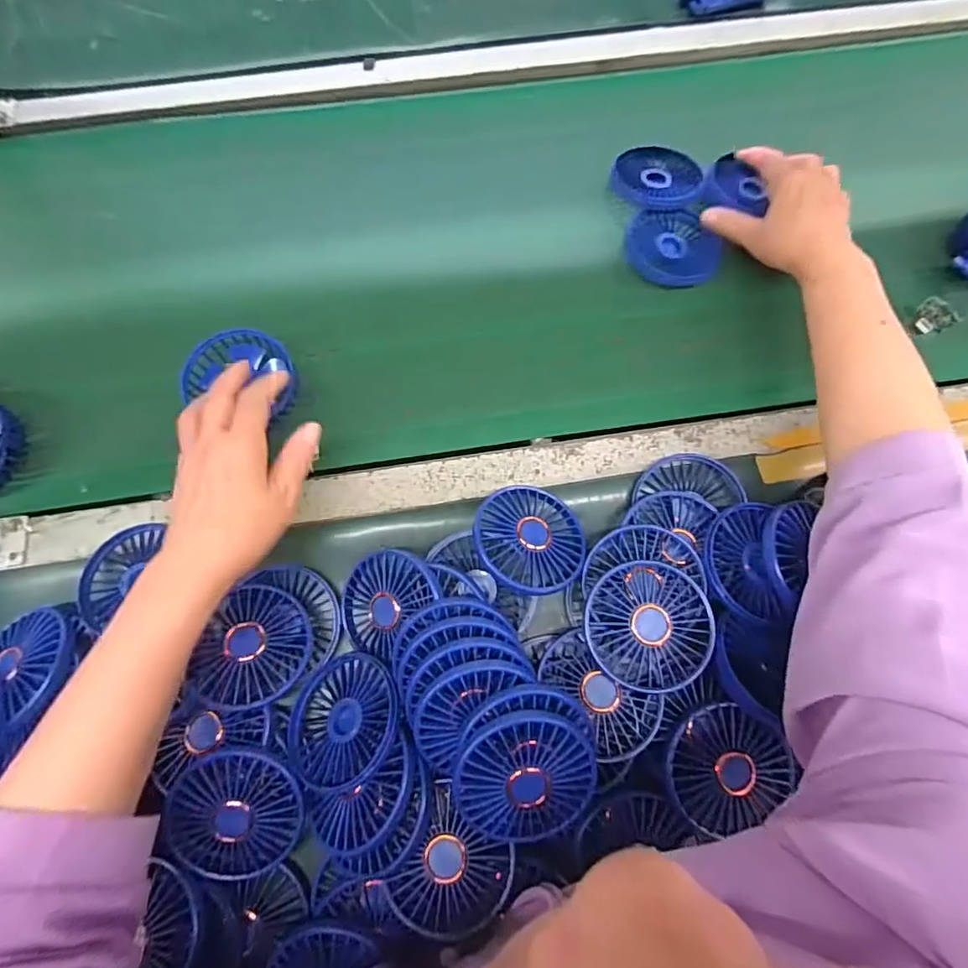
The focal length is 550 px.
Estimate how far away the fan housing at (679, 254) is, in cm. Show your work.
Opposite edges: (623, 249), (723, 249)
True size ~ 9.5 cm
Size in the image = 723 - 623 = 100 px
Distance from the camera = focal length * true size / size in the image = 550 * 9.5 / 100 = 52.2 cm
